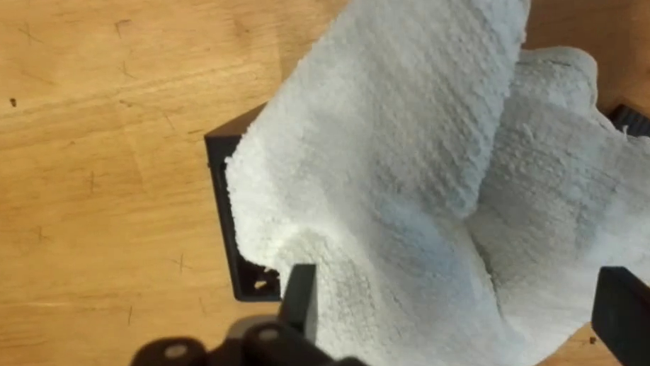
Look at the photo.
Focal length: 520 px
- range to the cloth at [400, 200]: 17.7 cm
- spatial distance the spot at pixel [115, 318] to the cloth at [400, 200]: 33.0 cm
- the spot at pixel [42, 326] or the spot at pixel [598, 59] nearer camera: The spot at pixel [598, 59]
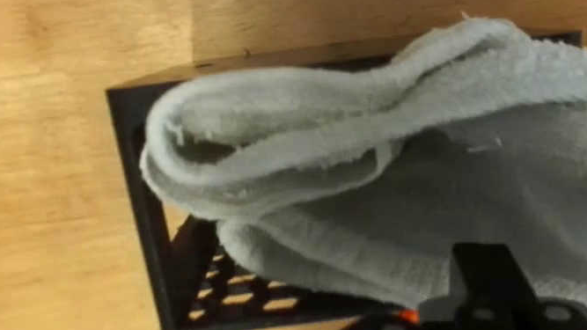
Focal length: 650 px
- range to the spot at pixel [231, 35]: 31.1 cm
- spatial distance the spot at pixel [443, 85] to the spot at pixel [561, 318]: 6.4 cm
- the spot at pixel [61, 127] or the spot at pixel [443, 85] nearer camera: The spot at pixel [443, 85]
